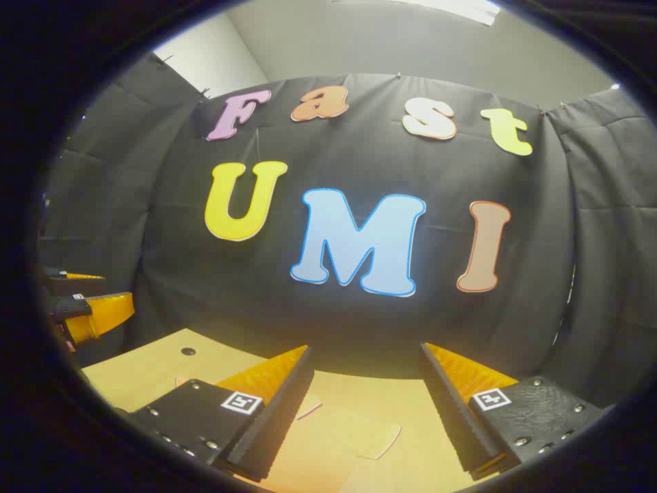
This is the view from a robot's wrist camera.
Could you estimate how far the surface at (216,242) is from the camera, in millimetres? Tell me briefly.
The z-distance from the camera to the surface at (216,242) is 696 mm.
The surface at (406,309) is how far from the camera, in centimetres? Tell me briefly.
From the lens, the surface at (406,309) is about 56.6 cm away.
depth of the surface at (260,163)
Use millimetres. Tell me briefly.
The camera sees the surface at (260,163) at a depth of 718 mm.
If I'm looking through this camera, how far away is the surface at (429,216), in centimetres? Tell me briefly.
Measured from the camera, the surface at (429,216) is 56.3 cm away.
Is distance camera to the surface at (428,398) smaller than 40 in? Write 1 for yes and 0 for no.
1
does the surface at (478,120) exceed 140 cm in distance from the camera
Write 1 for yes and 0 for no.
0
